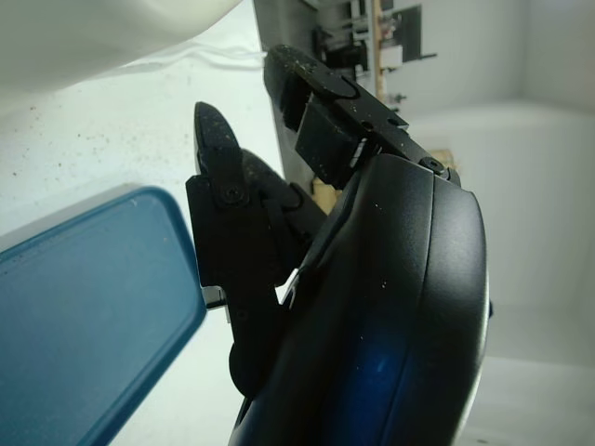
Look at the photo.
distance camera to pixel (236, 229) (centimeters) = 7.8
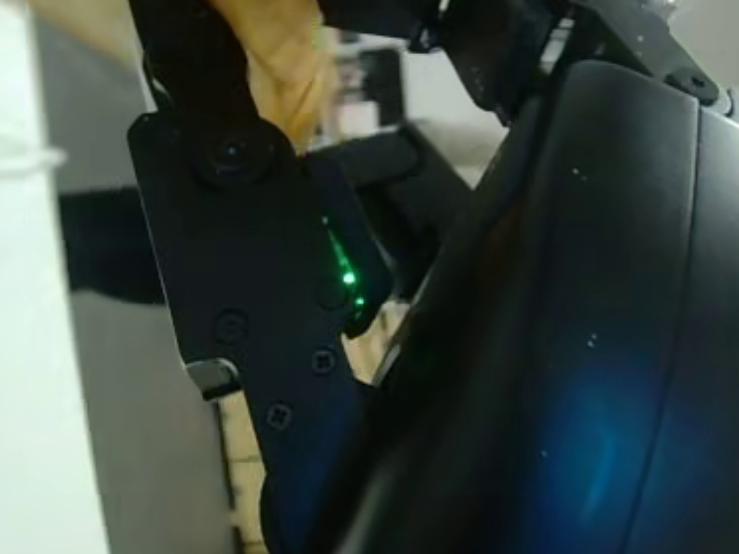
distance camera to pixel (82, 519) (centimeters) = 54.7
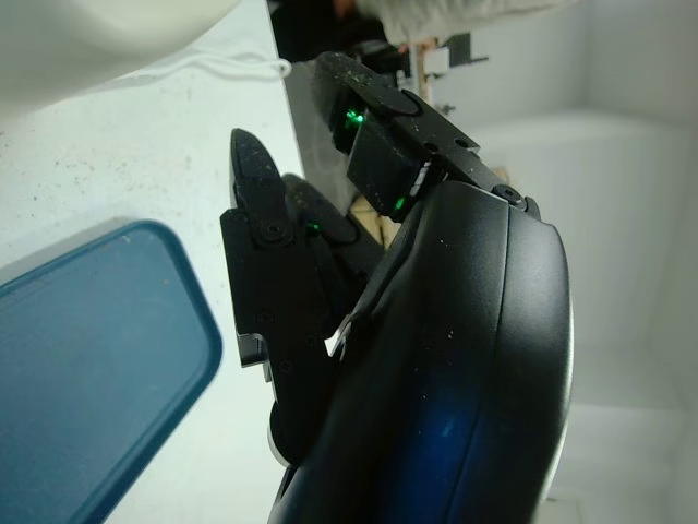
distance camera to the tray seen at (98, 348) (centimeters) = 22.8
